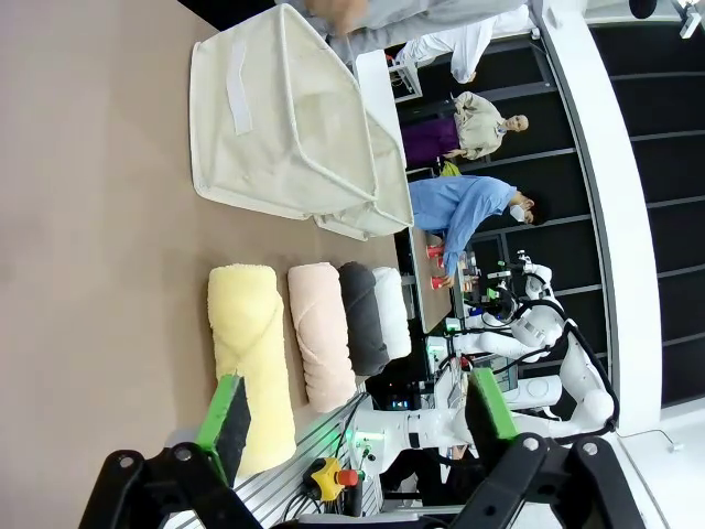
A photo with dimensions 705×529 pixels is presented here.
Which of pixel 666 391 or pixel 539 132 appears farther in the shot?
pixel 539 132

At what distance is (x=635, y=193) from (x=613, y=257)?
29.11 inches

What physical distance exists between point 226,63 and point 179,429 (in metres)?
0.400

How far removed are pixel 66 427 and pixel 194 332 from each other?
17.6cm

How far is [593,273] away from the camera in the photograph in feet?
12.992

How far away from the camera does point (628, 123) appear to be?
3404mm

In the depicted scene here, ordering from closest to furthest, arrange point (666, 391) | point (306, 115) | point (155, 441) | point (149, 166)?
point (155, 441) → point (149, 166) → point (306, 115) → point (666, 391)

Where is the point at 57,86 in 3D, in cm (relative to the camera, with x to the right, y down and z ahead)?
(-25.3, -15.8, 25.0)

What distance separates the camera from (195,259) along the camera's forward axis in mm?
410

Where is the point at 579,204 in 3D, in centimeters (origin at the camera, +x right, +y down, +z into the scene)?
(257.8, -74.7, 397.9)

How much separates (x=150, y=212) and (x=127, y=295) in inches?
3.51

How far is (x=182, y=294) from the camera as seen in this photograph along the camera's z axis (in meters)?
0.382

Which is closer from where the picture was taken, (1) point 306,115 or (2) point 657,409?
(1) point 306,115

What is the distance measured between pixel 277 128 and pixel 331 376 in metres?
0.340

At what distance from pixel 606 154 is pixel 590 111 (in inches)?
20.19

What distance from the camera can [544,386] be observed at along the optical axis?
388.6 centimetres

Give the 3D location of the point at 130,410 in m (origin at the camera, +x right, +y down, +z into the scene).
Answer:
(-0.190, 0.120, 0.293)

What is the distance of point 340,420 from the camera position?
101.0 centimetres

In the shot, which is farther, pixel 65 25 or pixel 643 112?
pixel 643 112

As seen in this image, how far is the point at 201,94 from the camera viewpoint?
41.8 cm

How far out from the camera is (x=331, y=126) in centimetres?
66.4

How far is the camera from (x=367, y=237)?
93.1 centimetres

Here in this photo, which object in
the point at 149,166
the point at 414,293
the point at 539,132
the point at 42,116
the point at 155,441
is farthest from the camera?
the point at 539,132
